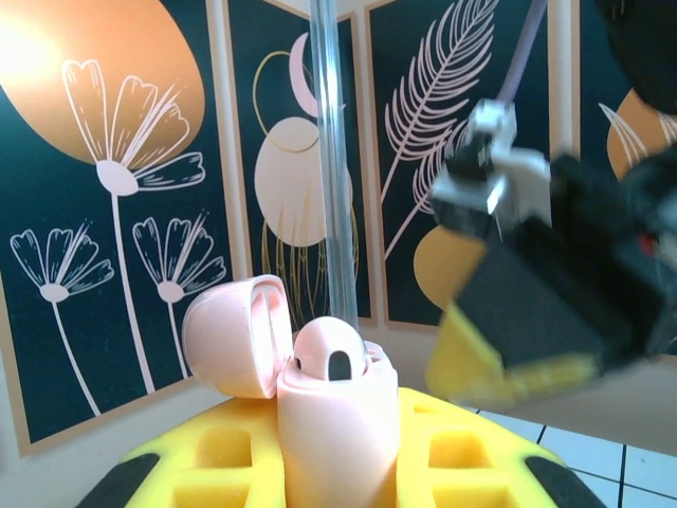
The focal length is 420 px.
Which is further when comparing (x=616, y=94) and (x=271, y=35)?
(x=271, y=35)

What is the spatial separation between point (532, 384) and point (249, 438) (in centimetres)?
13.9

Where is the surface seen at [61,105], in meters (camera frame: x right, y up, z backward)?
(-0.323, 0.178, -0.487)

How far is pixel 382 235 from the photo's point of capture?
850 mm

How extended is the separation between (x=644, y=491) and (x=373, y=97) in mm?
728

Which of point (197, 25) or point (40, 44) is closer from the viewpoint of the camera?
point (40, 44)

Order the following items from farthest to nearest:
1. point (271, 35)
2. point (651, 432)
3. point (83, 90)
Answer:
point (271, 35) > point (651, 432) > point (83, 90)

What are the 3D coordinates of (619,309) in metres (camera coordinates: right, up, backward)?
(0.104, -0.020, -0.152)

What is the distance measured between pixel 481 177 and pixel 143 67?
1.755 feet

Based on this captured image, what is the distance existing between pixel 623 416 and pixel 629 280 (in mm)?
642

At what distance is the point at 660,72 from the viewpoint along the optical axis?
168 millimetres

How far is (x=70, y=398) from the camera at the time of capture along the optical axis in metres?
0.500

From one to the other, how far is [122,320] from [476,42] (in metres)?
0.689

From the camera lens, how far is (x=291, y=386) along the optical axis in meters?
0.071

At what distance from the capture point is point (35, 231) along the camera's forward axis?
18.49 inches

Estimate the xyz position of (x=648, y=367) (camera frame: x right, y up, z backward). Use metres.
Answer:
(0.457, -0.163, -0.606)

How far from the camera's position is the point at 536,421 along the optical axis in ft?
2.322

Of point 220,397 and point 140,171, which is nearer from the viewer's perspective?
point 140,171

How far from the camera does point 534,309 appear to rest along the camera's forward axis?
0.522 feet

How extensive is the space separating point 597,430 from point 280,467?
30.09 inches

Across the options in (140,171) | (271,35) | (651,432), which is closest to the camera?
(140,171)

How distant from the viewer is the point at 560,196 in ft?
0.538

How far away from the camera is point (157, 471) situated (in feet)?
0.205
